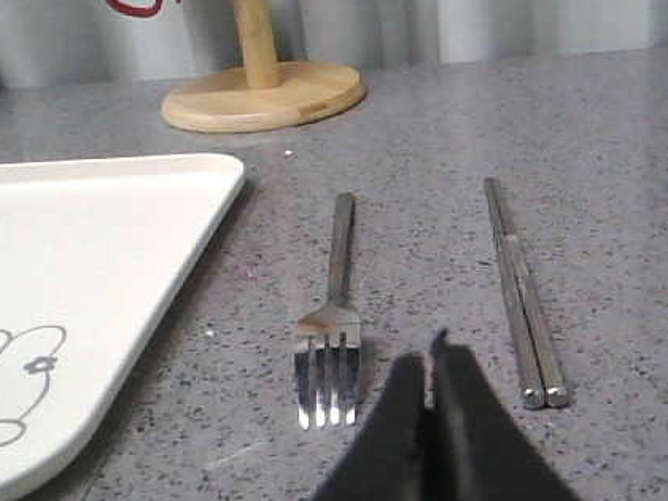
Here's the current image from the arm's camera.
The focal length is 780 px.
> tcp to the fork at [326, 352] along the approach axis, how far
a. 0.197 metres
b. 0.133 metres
b
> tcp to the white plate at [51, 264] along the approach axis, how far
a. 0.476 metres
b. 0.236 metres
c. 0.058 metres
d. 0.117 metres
b
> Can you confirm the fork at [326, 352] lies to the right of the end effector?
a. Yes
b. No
b
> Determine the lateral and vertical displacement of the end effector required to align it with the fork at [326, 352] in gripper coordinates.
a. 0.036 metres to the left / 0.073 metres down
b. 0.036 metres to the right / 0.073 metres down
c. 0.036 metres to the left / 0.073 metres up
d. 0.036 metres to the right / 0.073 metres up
a
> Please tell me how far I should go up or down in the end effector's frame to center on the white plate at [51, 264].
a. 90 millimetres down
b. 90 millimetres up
a
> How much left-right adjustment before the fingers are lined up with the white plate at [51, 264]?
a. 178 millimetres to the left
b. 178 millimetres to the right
a
